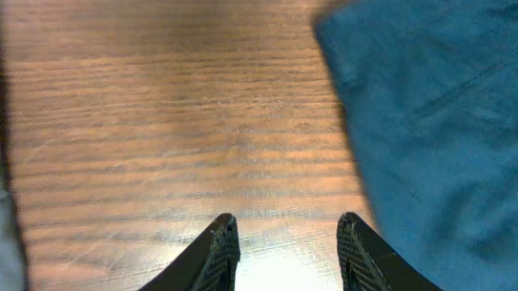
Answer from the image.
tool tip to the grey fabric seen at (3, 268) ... 0.187 m
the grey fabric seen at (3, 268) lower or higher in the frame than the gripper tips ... lower
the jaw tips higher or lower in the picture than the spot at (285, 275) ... higher
